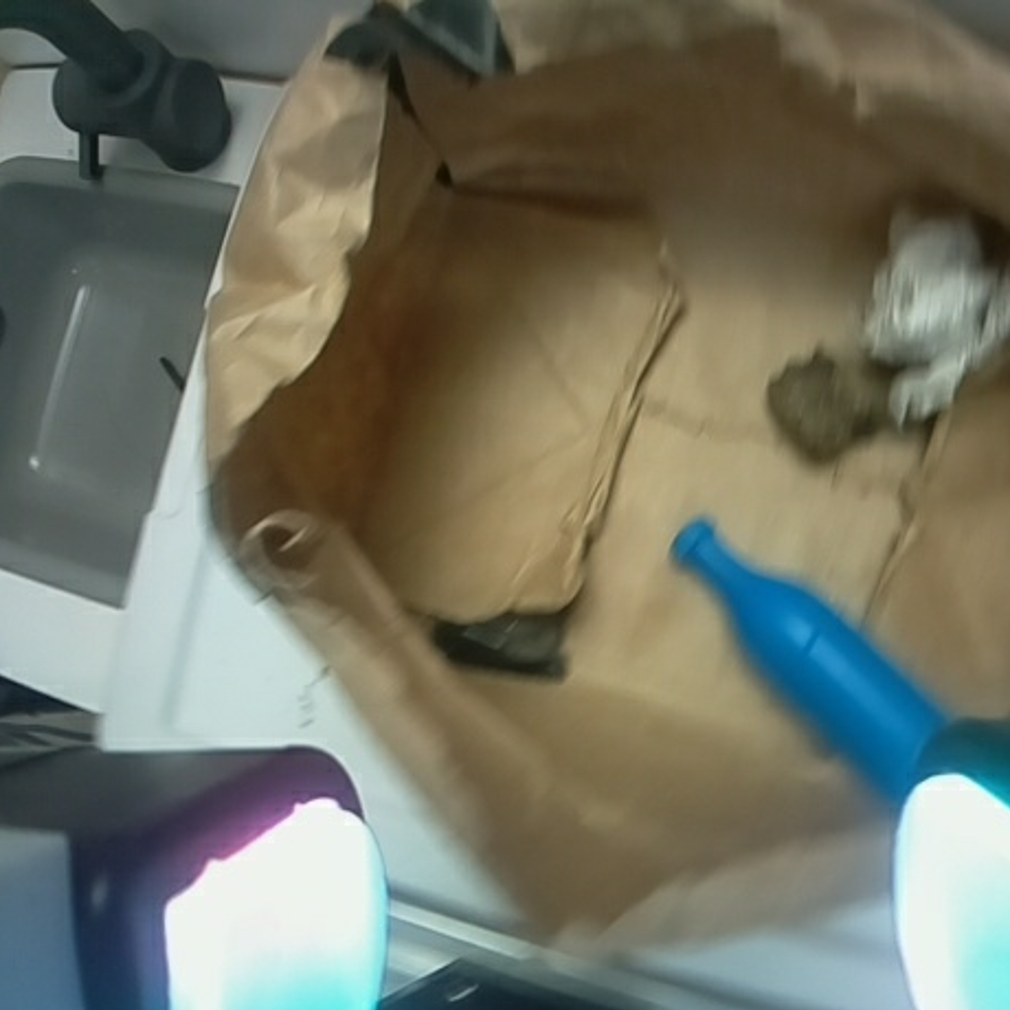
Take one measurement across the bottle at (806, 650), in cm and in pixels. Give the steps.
Physical span ≈ 3.1 cm
Endpoints: (772, 687), (839, 617)
Span in pixels = √((839 - 772)² + (687 - 617)²) = 97 px
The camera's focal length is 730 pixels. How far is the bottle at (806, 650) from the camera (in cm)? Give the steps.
Depth = focal length · physical span / span in pixels = 730 · 3.1 / 97 = 23.3 cm
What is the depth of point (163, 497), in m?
0.278
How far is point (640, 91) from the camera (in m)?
0.217
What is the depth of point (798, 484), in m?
0.258
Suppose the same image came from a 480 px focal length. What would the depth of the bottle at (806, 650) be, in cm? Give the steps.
Depth = focal length · physical span / span in pixels = 480 · 3.1 / 97 = 15.3 cm
